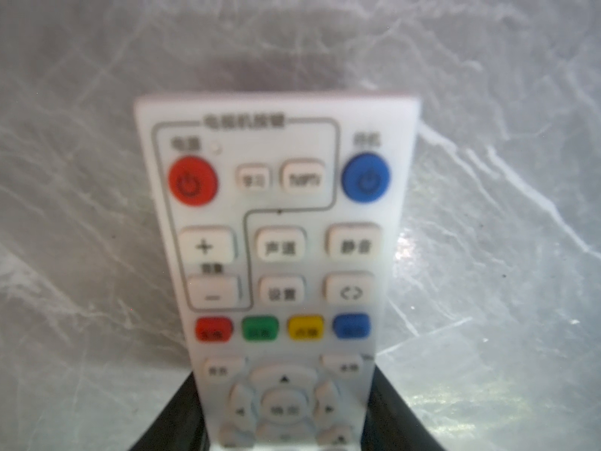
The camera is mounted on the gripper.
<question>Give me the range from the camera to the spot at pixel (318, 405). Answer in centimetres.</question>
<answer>7.0 cm</answer>
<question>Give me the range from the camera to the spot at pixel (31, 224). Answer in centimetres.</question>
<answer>6.7 cm</answer>
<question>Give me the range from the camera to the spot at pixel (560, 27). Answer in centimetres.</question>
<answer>6.4 cm</answer>
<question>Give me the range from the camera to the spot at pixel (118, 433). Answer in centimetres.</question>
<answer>10.7 cm</answer>
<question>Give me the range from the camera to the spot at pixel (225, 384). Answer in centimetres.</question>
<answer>6.5 cm</answer>
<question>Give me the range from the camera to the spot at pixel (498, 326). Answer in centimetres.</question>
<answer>10.5 cm</answer>
